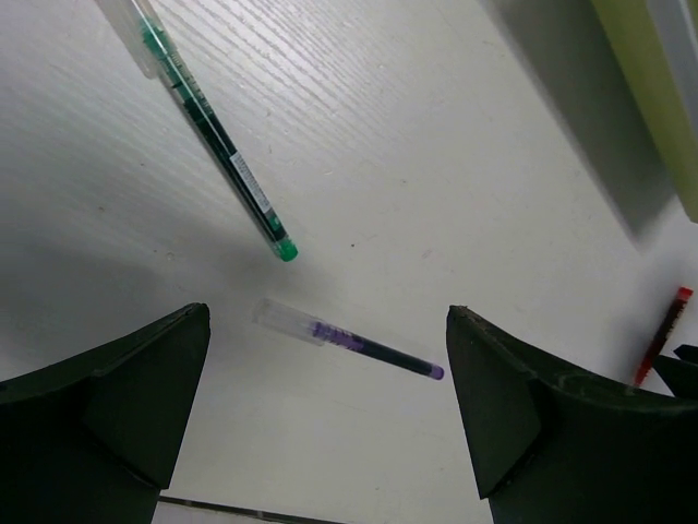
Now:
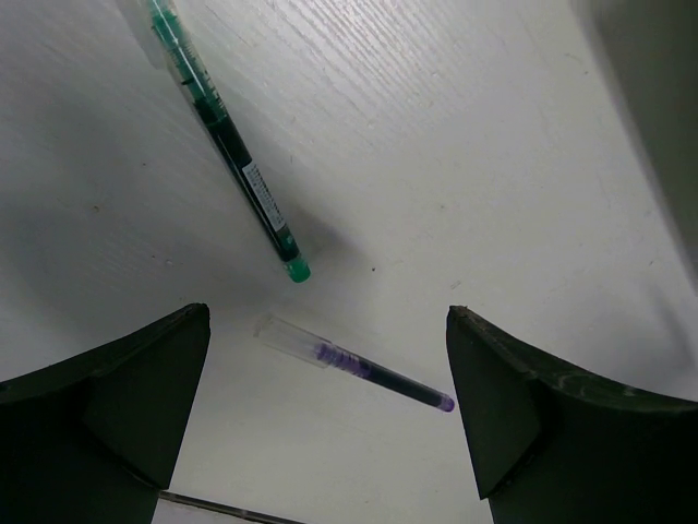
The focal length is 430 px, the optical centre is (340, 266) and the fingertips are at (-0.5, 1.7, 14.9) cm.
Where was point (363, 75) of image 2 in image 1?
[322, 72]
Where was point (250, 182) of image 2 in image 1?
[237, 170]
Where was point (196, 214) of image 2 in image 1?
[191, 206]
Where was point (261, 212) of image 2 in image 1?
[249, 197]
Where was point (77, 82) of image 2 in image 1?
[81, 95]
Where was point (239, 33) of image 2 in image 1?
[214, 43]
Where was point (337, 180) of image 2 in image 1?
[311, 164]
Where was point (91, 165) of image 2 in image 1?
[95, 169]
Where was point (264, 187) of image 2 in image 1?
[250, 174]
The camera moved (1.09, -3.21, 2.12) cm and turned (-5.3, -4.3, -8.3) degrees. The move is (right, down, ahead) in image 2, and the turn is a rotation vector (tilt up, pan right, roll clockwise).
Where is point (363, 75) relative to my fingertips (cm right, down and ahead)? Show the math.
In image 1: (322, 72)
Lens distortion: small
Without the rotation = (322, 72) rotated by (5.3, 4.3, 8.3) degrees = (387, 23)
Disparity in y = 23 − 75 = -52 px
Pixels from centre = 23 − 266 = -243 px
Depth = (focal length × move down − pixels from centre × move ahead) ÷ disparity = (430 × (-3.21) − (-243) × 2.12) ÷ (-52) = (-1380.3 − (-515.16)) ÷ (-52) = -865.14 ÷ (-52) = 16.6 cm
Right of the camera = (x − centre x) × depth ÷ focal length = (363 − 340) × 16.6 ÷ 430 = 0.9 cm
Down from the camera = (y − centre y) × depth ÷ focal length = (75 − 266) × 16.6 ÷ 430 = -7.4 cm
From the fingertips = (right, down, depth) − fingertips = (0.9, -7.4, 16.6) − (-0.5, 1.7, 14.9) = (1.4, -9.1, 1.7) cm
Between the fingers? no
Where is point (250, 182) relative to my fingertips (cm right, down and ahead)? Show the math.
In image 1: (237, 170)
Lens distortion: small
Without the rotation = (237, 170) rotated by (5.3, 4.3, 8.3) degrees = (286, 117)
Disparity in y = 117 − 182 = -65 px
Pixels from centre = 117 − 266 = -149 px
Depth = (focal length × move down − pixels from centre × move ahead) ÷ disparity = (430 × (-3.21) − (-149) × 2.12) ÷ (-65) = (-1380.3 − (-315.88)) ÷ (-65) = -1064.42 ÷ (-65) = 16.4 cm
Right of the camera = (x − centre x) × depth ÷ focal length = (250 − 340) × 16.4 ÷ 430 = -3.4 cm
Down from the camera = (y − centre y) × depth ÷ focal length = (182 − 266) × 16.4 ÷ 430 = -3.2 cm
From the fingertips = (right, down, depth) − fingertips = (-3.4, -3.2, 16.4) − (-0.5, 1.7, 14.9) = (-2.9, -4.9, 1.5) cm
Between the fingers? no
